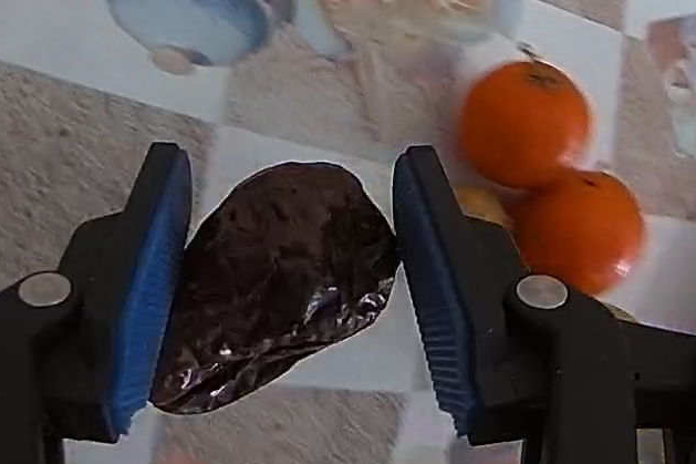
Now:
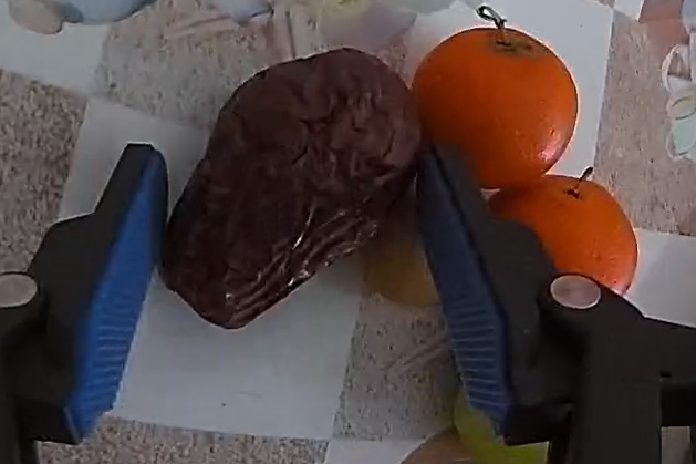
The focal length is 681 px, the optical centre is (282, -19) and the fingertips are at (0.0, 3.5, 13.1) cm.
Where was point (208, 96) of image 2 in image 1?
[308, 119]
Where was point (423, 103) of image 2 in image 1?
[473, 118]
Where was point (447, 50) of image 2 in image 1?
[490, 75]
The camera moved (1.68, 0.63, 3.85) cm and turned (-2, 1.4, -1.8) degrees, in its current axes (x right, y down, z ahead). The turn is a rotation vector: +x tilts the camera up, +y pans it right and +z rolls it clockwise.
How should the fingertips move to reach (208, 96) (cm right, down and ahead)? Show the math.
In image 1: (308, 119)
Lens distortion: small
With the camera's turn undone = (308, 119) rotated by (2, -1.4, 1.8) degrees = (287, 95)
Parallax in x = 287 - 208 = 79 px
Pixels from centre = 287 - 282 = 5 px
Depth = (focal length * move right - pixels from centre * move ahead) / parallax = (681 * 1.68 - 5 * 3.85) / 79 = (1144.08 - 19.25) / 79 = 1124.83 / 79 = 14.2 cm
Right of the camera = (x - centre x) * depth / focal length = (208 - 282) * 14.2 / 681 = -1.5 cm
Down from the camera = (y - centre y) * depth / focal length = (96 - (-19)) * 14.2 / 681 = 2.4 cm
Offset = (right, down, depth) - fingertips = (-1.5, 2.4, 14.2) - (0.0, 3.5, 13.1) = (-1.5, -1.1, 1.1) cm
Between the fingers? maybe
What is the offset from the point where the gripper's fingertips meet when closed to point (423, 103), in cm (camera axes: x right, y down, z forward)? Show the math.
In image 1: (473, 118)
Lens distortion: too large to triangulate
Depth by eye ~ 13.7 cm
Right of the camera = (x - centre x) * depth / focal length = (423 - 282) * 13.7 / 681 = 2.8 cm
Down from the camera = (y - centre y) * depth / focal length = (103 - (-19)) * 13.7 / 681 = 2.5 cm
Offset = (right, down, depth) - fingertips = (2.8, 2.5, 13.7) - (0.0, 3.5, 13.1) = (2.8, -1.0, 0.6) cm
Between the fingers? maybe
